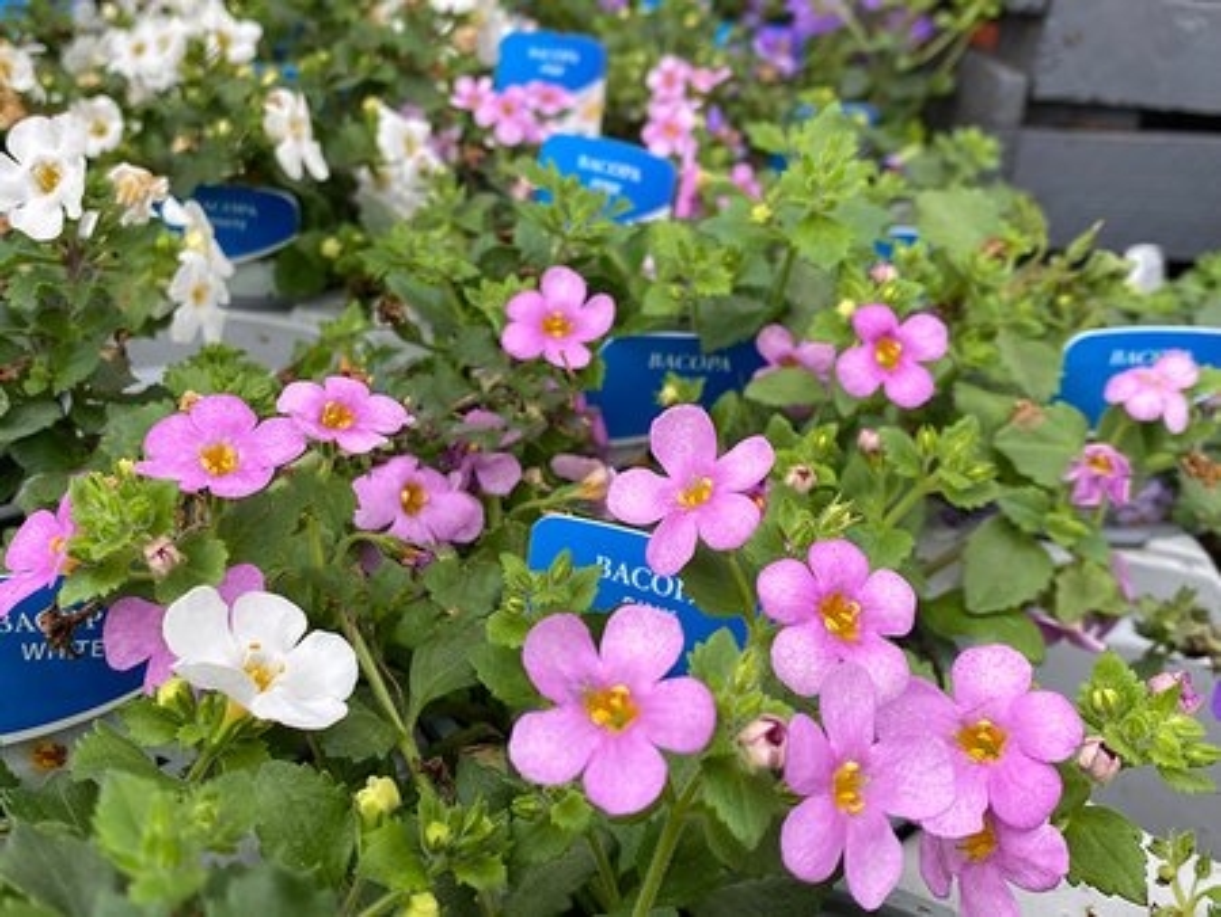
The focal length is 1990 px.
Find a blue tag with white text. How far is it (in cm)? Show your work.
Location: (625, 573)
Opposite edges: (538, 522), (742, 644)
Apparent span = sqrt((742 - 538)^2 + (644 - 522)^2) = 238 px
True span: about 3.2 cm
Depth = focal length * true span / apparent span = 1990 * 3.2 / 238 = 26.8 cm
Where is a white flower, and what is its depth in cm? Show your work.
Location: (261, 657)
Opposite edges: (166, 614), (348, 695)
Apparent span = sqrt((348 - 166)^2 + (695 - 614)^2) = 199 px
True span: about 2.3 cm
Depth = focal length * true span / apparent span = 1990 * 2.3 / 199 = 23.0 cm
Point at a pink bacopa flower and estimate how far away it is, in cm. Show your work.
Location: (609, 706)
Opposite edges: (590, 798), (641, 606)
Apparent span = sqrt((641 - 590)^2 + (798 - 606)^2) = 199 px
True span: about 2.1 cm
Depth = focal length * true span / apparent span = 1990 * 2.1 / 199 = 21.0 cm
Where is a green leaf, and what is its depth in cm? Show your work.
Location: (305, 820)
Opposite edges: (267, 766), (343, 880)
Apparent span = sqrt((343 - 267)^2 + (880 - 766)^2) = 137 px
True span: about 1.6 cm
Depth = focal length * true span / apparent span = 1990 * 1.6 / 137 = 23.2 cm
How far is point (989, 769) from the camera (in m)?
0.226
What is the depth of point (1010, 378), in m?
0.357
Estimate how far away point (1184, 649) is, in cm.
35.0
